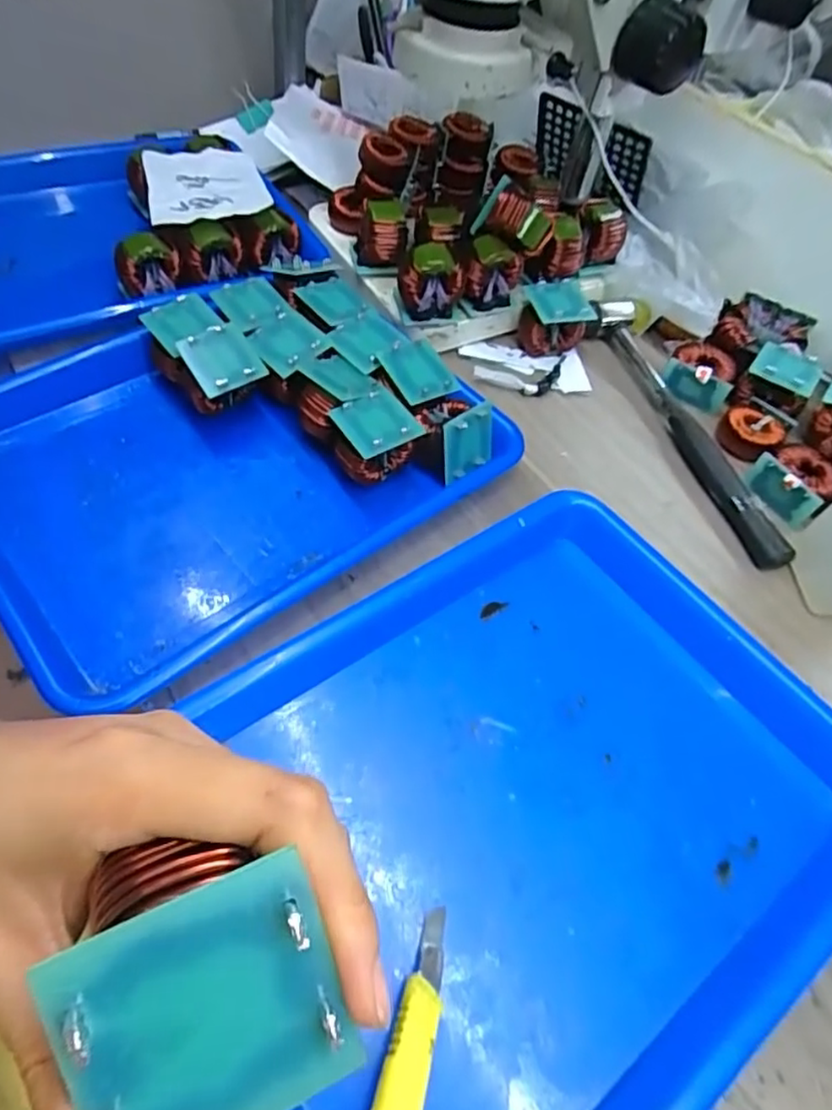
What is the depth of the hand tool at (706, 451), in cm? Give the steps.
Edges: (610, 328), (781, 567)
Real size across the line of sight ≈ 22.0 cm
Apparent size = √((781 - 610)² + (567 - 328)²) = 294 px
Focal length ≈ 650 px
Distance from the camera = focal length × real size / apparent size = 650 × 22.0 / 294 = 48.6 cm
